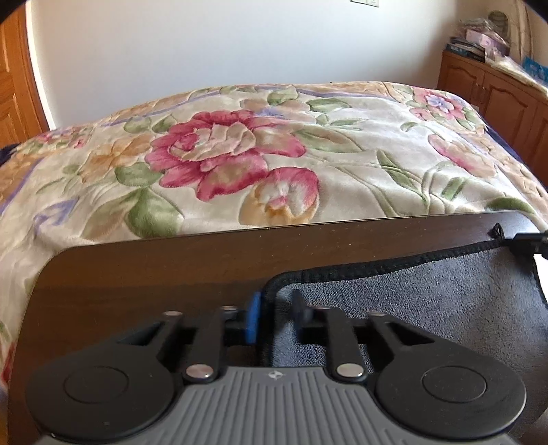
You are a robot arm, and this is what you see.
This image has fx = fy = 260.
point column 281, row 76 distance from viewpoint: 1168 mm
point column 254, row 47 z distance from camera: 1030 mm
spatial distance point column 159, row 78 to point column 218, row 136: 1070 mm
depth offset point column 206, row 54 relative to point column 80, row 287: 837 mm
point column 159, row 78 camera depth: 1057 mm
